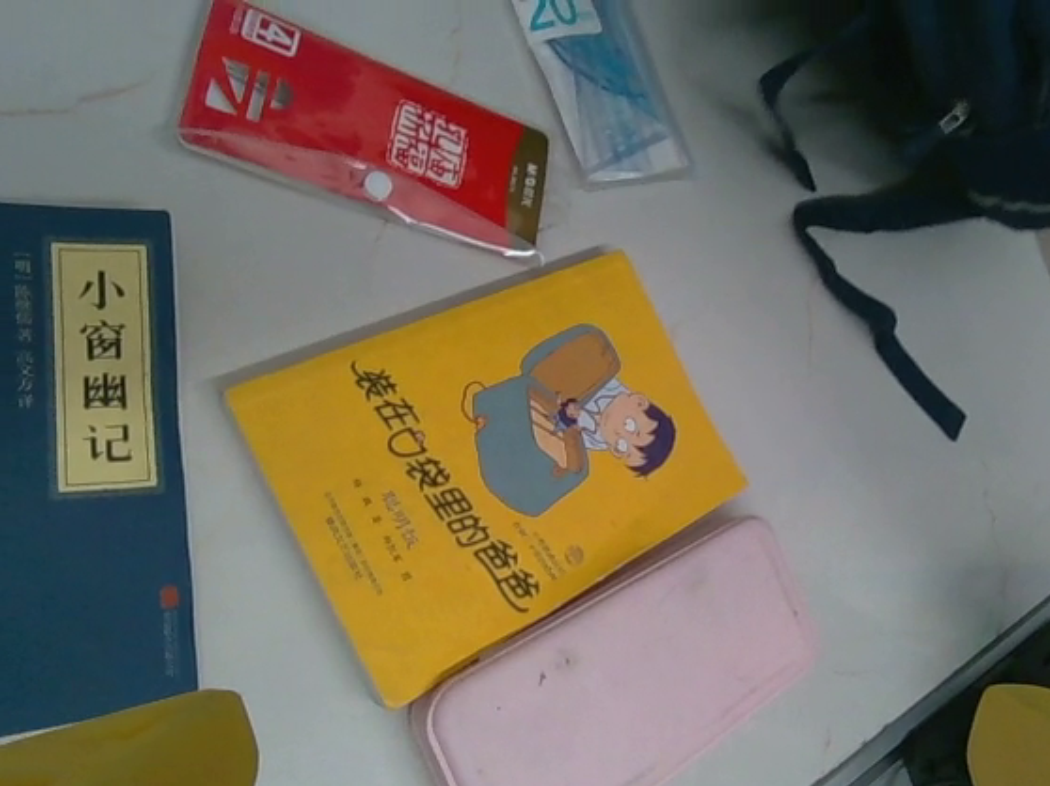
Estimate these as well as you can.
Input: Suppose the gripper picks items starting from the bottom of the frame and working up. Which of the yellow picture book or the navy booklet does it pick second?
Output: the yellow picture book
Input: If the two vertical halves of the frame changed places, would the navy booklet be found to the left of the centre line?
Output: no
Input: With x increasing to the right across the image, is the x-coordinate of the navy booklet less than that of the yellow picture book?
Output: yes
